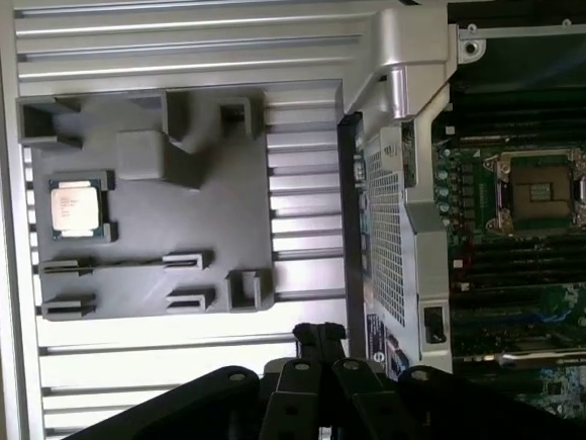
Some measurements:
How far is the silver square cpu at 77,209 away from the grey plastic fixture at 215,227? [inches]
5 in.
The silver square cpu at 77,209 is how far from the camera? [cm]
35 cm.
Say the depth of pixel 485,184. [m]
0.36 m.
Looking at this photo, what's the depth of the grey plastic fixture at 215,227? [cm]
37 cm.
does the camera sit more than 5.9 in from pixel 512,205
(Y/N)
Y.
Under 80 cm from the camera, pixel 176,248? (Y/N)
Y.
